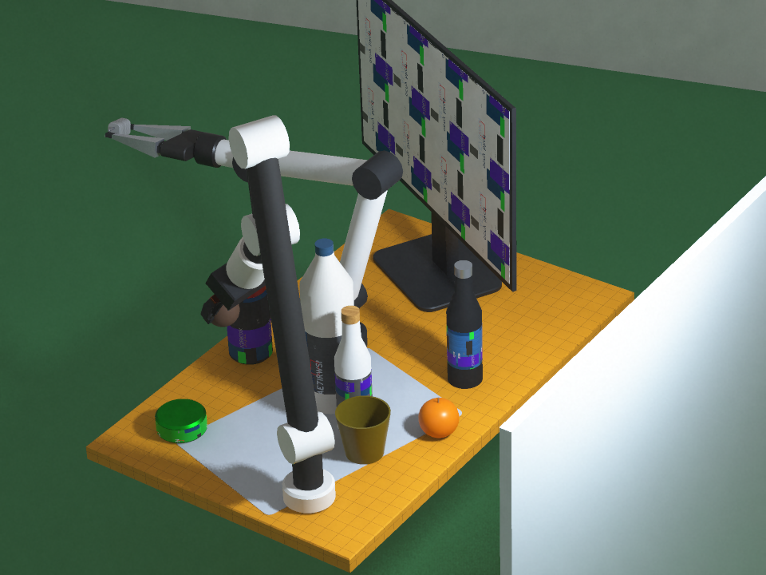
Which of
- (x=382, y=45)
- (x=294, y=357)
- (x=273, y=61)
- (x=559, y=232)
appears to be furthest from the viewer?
(x=273, y=61)

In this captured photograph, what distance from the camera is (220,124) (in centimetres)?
614.3

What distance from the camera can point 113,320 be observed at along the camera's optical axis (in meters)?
5.42

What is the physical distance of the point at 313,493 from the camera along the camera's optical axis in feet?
12.49

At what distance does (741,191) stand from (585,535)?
2.26m

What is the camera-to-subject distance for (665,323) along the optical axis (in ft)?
12.15

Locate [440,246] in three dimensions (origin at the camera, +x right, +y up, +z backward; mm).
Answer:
(103, 74, -4356)

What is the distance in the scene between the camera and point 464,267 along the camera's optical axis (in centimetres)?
398.2

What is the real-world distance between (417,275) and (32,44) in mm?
2479

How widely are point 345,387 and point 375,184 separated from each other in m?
0.33

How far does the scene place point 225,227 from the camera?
225.63 inches

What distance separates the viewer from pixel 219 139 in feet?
13.69

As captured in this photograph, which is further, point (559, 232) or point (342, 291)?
point (559, 232)

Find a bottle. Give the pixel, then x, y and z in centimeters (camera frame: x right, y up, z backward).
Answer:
(324, 319), at (-9.6, -5.1, -393.4)

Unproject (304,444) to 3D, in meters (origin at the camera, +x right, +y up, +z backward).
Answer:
(-0.122, -0.244, -3.752)

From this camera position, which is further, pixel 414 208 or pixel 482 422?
pixel 414 208

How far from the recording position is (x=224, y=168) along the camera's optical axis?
595.7 cm

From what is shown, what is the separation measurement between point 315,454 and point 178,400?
350 mm
